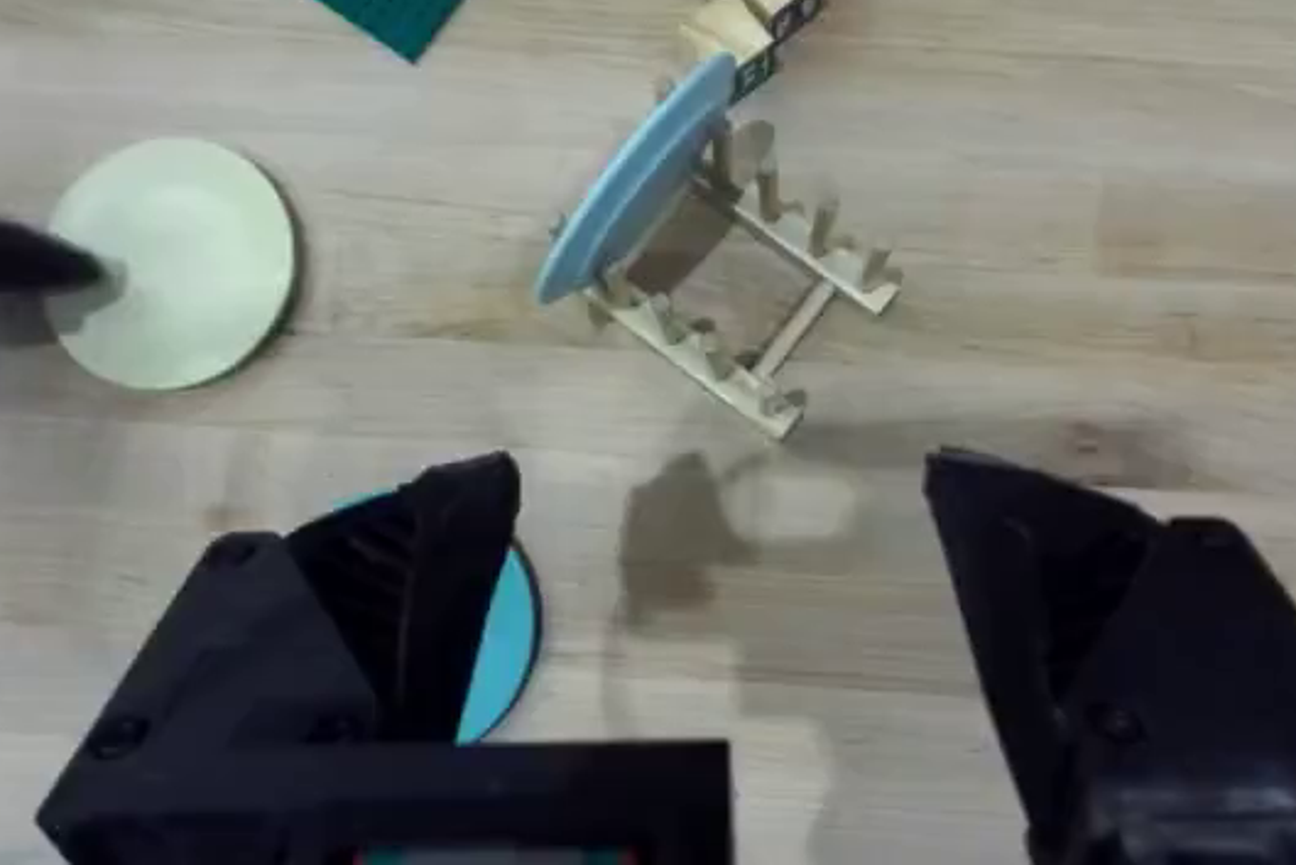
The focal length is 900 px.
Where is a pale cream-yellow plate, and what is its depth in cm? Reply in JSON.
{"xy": [175, 260], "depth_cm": 40.5}
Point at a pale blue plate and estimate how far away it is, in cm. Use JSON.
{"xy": [635, 172], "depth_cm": 28.5}
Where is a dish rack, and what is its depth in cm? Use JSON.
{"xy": [755, 292], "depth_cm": 39.2}
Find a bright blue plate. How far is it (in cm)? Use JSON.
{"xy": [503, 643], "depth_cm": 37.2}
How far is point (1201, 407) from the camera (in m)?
0.379
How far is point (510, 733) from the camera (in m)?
0.377
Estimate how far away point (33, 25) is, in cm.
42.2
